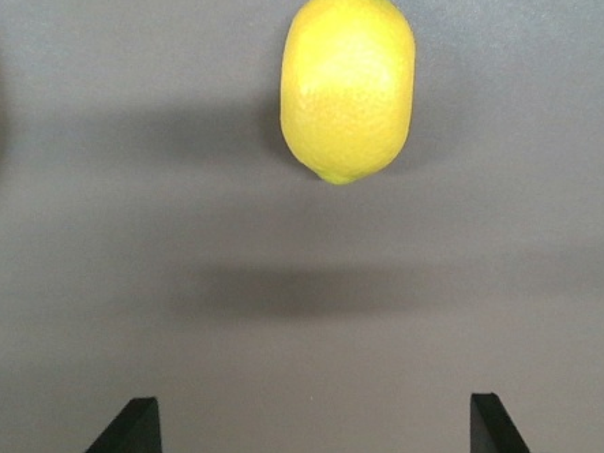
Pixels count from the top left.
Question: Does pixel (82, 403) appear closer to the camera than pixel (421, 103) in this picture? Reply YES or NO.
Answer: NO

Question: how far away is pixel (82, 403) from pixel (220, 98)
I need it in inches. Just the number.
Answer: 8.2

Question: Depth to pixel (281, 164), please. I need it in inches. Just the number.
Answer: 11.0

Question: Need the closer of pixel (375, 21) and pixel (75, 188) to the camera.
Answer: pixel (375, 21)

